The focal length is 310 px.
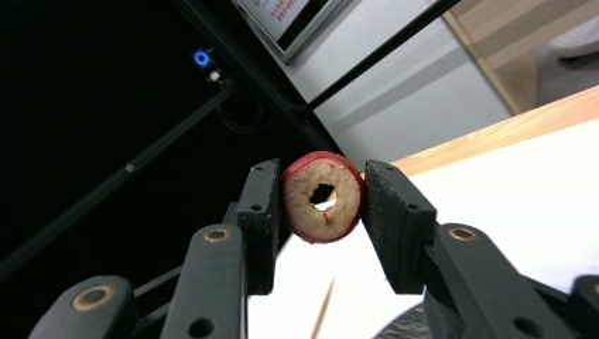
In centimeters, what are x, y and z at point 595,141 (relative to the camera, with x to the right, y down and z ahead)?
(25.0, -2.3, 25.7)

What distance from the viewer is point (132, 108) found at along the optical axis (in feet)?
3.958

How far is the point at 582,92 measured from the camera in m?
0.343

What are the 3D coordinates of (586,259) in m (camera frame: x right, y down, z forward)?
(0.184, 0.058, 0.195)

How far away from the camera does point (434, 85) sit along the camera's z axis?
4.819 feet

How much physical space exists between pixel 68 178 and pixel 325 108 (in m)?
1.307

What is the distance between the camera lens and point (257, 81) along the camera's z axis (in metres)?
1.449

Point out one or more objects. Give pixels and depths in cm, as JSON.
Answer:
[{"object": "round black textured plate", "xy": [406, 325], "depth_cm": 22.9}]

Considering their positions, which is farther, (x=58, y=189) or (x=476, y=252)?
(x=58, y=189)

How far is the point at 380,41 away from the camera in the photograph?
142.7cm

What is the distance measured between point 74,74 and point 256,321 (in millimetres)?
1150

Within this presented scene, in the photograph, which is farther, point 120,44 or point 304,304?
point 120,44

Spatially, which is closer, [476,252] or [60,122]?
[476,252]

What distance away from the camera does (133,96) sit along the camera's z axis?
3.993 feet

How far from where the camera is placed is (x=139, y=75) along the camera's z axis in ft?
4.086

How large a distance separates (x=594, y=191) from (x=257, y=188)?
26.9cm

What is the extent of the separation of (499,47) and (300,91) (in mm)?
981

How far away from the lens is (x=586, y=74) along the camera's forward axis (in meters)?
1.431
